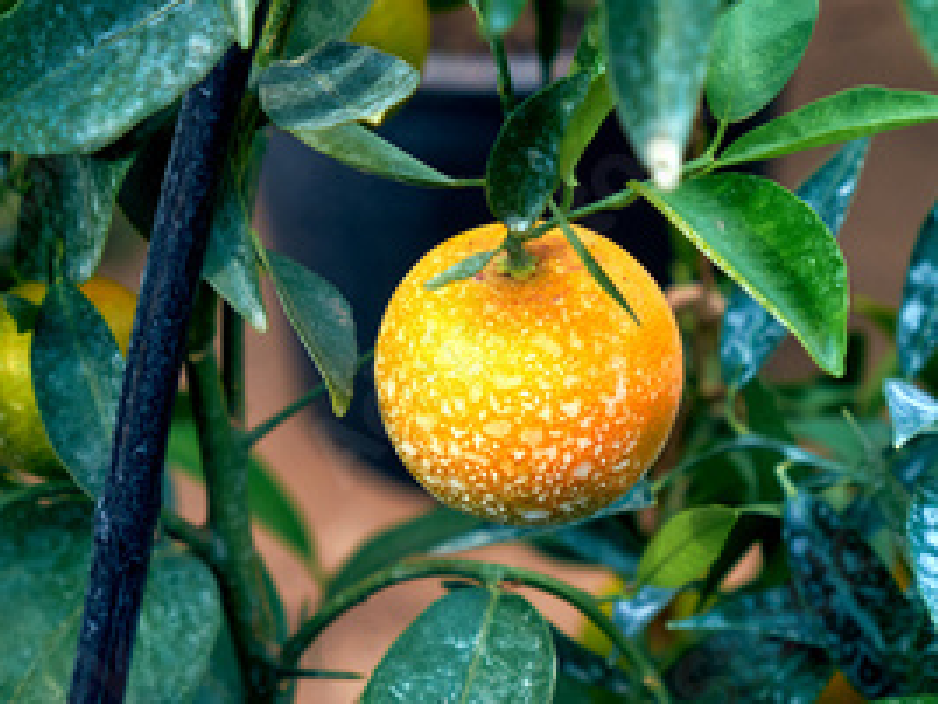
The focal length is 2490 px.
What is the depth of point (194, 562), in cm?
54.3
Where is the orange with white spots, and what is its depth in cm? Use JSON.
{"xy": [530, 380], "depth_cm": 45.8}
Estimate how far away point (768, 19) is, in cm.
49.6
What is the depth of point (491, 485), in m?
0.467
